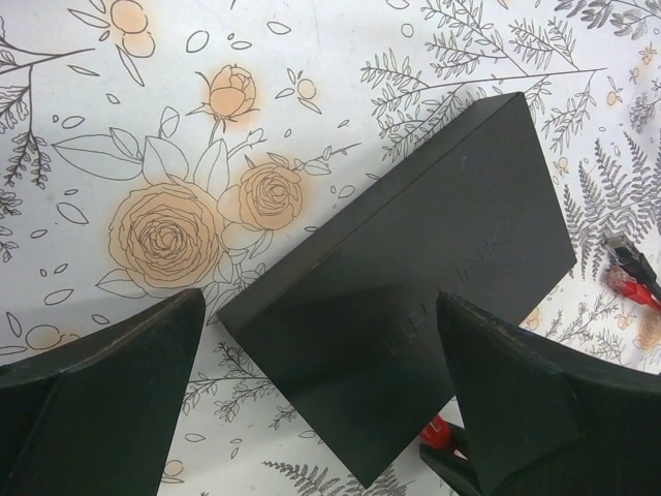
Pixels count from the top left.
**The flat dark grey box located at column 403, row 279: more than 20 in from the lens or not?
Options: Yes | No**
No

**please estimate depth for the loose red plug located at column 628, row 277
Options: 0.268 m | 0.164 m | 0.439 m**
0.268 m

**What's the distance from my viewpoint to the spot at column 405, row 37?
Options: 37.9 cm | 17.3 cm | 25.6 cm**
17.3 cm

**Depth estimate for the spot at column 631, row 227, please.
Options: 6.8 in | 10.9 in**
10.9 in

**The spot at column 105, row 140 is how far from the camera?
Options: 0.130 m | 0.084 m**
0.130 m

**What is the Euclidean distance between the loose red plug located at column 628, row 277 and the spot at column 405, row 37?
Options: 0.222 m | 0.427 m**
0.222 m

